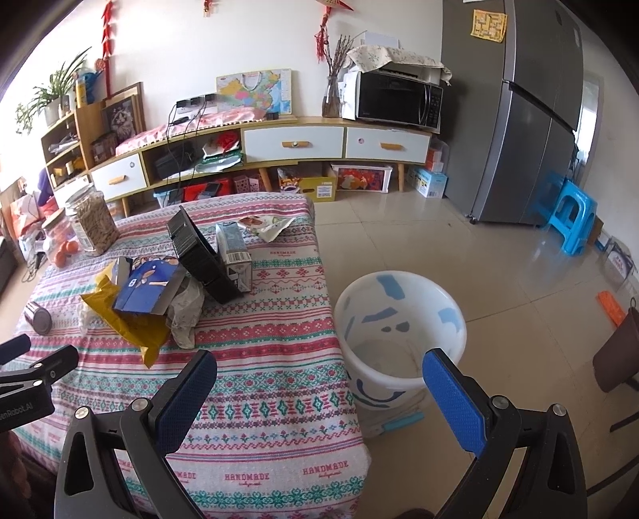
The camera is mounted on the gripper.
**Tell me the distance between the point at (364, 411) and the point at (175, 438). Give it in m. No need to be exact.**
0.38

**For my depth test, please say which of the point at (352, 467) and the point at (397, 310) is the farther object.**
point at (397, 310)

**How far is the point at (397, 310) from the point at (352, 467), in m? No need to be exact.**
0.29

